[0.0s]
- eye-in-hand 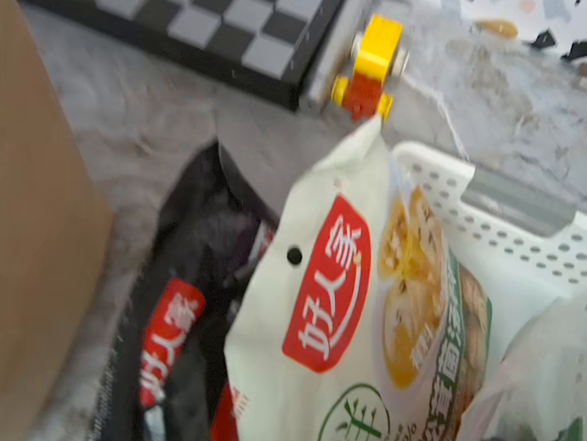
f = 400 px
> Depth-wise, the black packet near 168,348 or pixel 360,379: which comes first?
black packet near 168,348
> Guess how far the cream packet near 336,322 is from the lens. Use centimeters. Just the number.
18.1
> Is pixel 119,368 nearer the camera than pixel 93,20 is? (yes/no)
yes
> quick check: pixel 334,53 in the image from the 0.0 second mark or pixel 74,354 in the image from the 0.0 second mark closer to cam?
pixel 74,354 in the image from the 0.0 second mark
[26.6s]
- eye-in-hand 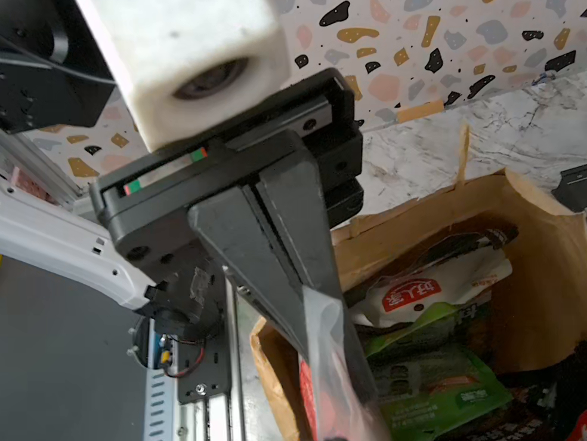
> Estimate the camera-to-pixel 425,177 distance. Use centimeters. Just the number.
62.5
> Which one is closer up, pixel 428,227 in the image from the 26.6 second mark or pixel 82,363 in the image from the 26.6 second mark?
pixel 428,227 in the image from the 26.6 second mark
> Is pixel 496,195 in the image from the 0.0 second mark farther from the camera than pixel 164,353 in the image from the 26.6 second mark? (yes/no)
no
